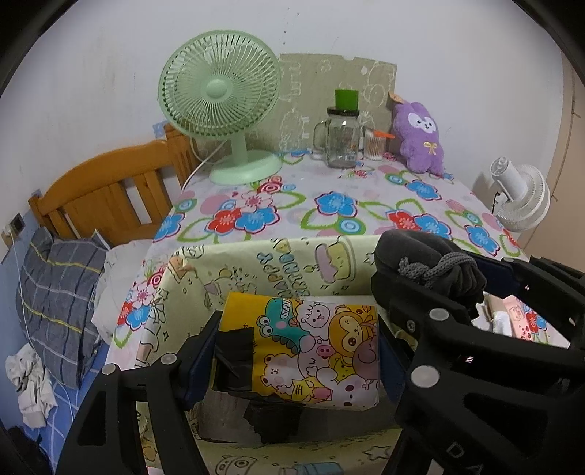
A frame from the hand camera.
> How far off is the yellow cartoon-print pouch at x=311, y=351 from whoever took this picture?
About 9.0 cm from the camera.
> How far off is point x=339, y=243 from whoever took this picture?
About 16.8 cm from the camera.
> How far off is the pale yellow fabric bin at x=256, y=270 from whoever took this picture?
About 17.8 cm from the camera.
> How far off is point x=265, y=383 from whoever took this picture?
About 8.2 cm from the camera.
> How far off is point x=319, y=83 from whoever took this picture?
About 45.2 cm from the camera.
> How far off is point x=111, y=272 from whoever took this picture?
About 41.3 cm from the camera.
